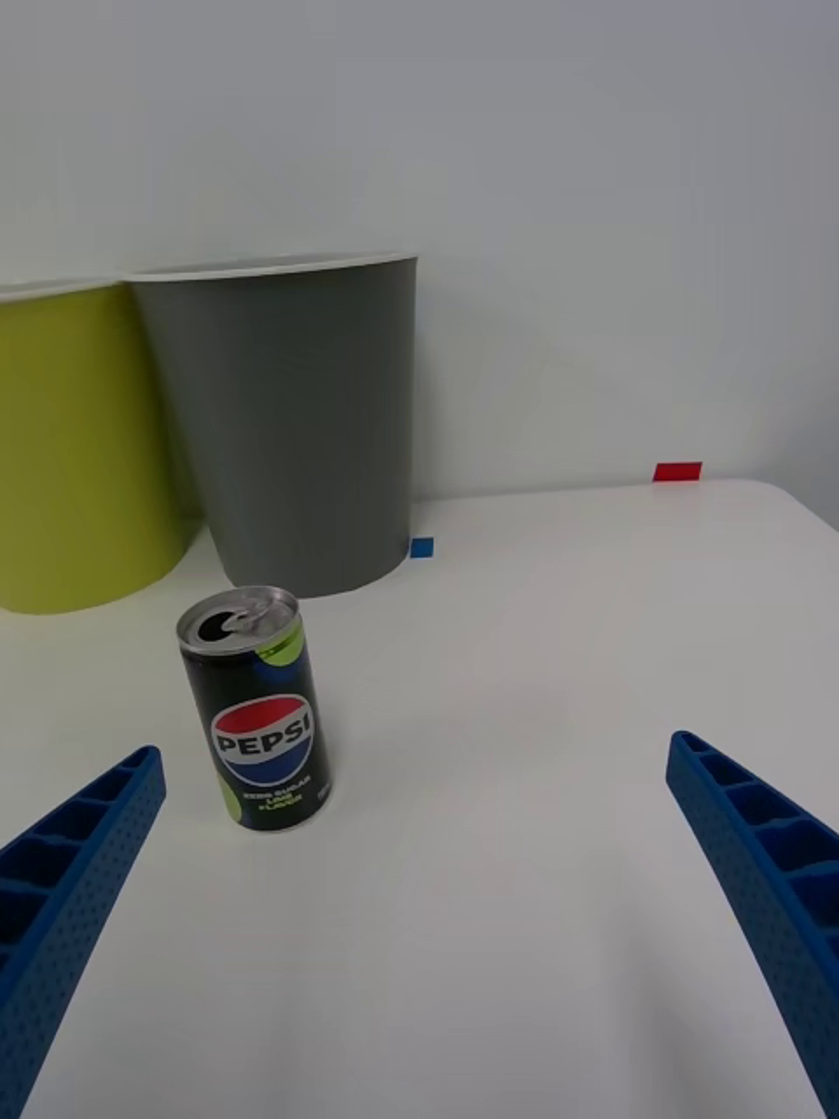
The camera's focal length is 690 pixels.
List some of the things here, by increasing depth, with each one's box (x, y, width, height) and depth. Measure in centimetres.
black pepsi can: [177, 586, 153, 245], 27.2 cm
gray bin: [129, 254, 287, 342], 42.9 cm
yellow-green bin: [0, 280, 184, 334], 50.2 cm

